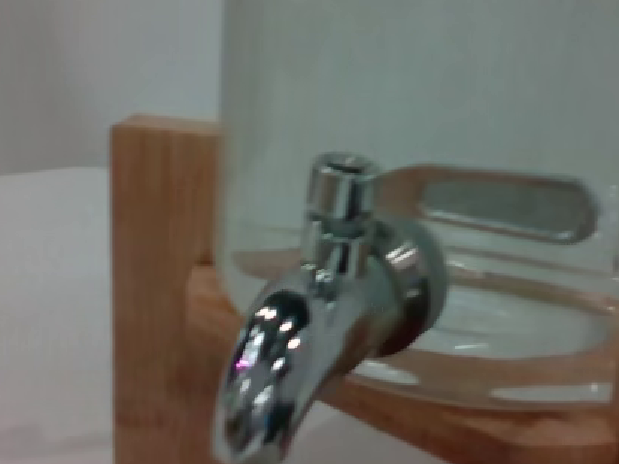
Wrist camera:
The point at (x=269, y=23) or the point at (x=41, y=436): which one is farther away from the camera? The point at (x=41, y=436).
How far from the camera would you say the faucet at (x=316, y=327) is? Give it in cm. Around 17.5 cm.
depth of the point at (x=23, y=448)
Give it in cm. Around 36.5 cm.
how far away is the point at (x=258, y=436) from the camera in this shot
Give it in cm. Around 16.9 cm.
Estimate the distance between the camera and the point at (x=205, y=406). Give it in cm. Around 29.7 cm.
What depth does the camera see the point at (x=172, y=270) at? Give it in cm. Around 28.0 cm.
